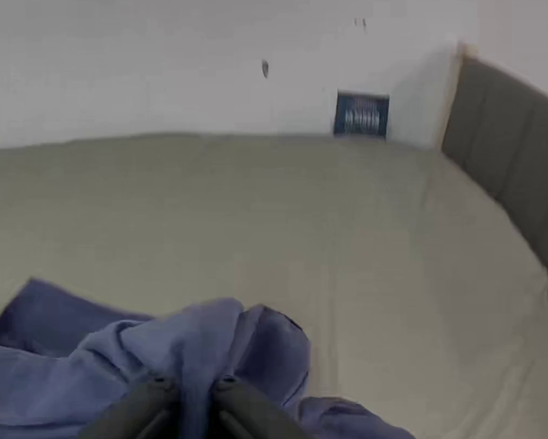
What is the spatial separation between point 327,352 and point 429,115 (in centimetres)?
91.2

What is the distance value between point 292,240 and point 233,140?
434mm

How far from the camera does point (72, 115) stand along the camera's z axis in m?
0.819

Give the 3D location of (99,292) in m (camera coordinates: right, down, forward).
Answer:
(-0.254, 0.111, 0.397)

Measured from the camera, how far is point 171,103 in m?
0.857

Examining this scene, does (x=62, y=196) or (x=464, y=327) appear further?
(x=62, y=196)

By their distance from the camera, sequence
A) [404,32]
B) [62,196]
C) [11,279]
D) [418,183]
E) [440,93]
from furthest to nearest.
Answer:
[440,93]
[404,32]
[418,183]
[62,196]
[11,279]

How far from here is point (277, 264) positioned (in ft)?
1.594

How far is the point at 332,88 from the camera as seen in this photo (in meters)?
0.891

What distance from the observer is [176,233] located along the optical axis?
0.520 meters

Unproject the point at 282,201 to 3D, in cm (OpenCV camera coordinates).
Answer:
(1.9, -3.7, 62.2)

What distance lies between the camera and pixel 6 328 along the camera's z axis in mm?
303

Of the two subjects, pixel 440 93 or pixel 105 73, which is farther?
pixel 440 93

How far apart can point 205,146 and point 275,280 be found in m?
0.493

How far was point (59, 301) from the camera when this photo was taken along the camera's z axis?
0.365 meters

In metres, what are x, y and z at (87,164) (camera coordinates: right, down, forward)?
(-0.486, -0.154, 0.706)

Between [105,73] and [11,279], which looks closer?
[11,279]

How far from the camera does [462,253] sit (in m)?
0.528

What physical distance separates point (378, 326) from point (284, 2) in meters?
0.802

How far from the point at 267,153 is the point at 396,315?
1.699 ft

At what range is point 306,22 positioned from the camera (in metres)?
0.762

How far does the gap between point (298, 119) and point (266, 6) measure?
35.6 cm

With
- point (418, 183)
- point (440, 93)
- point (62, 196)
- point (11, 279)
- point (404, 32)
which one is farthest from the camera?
point (440, 93)
